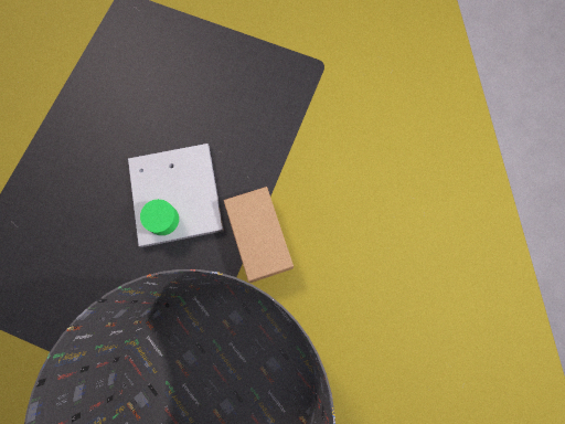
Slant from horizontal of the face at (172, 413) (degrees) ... 0°
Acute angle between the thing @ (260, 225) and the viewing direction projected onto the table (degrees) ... 18°
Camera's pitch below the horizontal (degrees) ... 77°
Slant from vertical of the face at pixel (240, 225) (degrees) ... 90°
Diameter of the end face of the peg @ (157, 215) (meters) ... 0.035 metres
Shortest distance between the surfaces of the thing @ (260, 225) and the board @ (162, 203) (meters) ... 0.008 metres
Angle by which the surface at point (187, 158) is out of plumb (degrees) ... 90°
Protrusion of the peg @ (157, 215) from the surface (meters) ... 0.021 metres
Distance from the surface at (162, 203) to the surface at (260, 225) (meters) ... 0.105 metres
